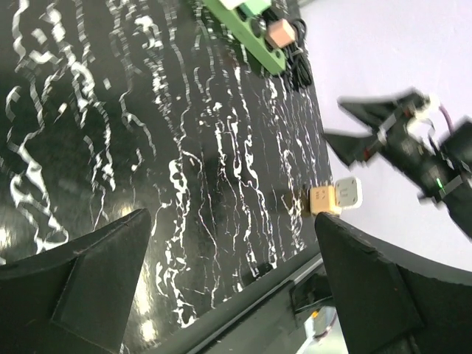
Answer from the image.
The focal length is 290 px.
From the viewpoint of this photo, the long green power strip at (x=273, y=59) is 57.8cm away.
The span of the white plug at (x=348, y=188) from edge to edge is 5.3cm.
